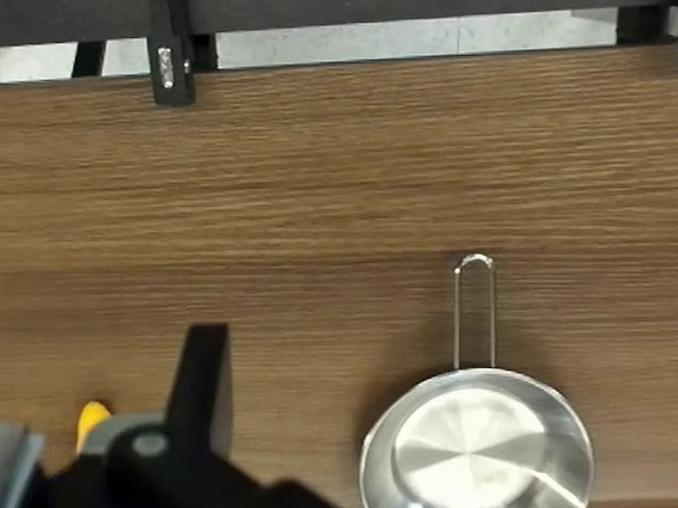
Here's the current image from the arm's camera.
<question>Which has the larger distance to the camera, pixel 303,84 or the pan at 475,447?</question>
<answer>The pan at 475,447.</answer>
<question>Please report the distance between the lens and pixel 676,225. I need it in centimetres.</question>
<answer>48.8 centimetres.</answer>
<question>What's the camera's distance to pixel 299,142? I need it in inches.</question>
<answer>18.5 inches.</answer>
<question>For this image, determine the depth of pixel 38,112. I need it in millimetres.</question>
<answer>465 millimetres.</answer>
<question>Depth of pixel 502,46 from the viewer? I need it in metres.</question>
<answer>0.970 metres.</answer>
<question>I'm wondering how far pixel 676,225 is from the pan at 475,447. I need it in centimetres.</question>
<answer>17.6 centimetres.</answer>
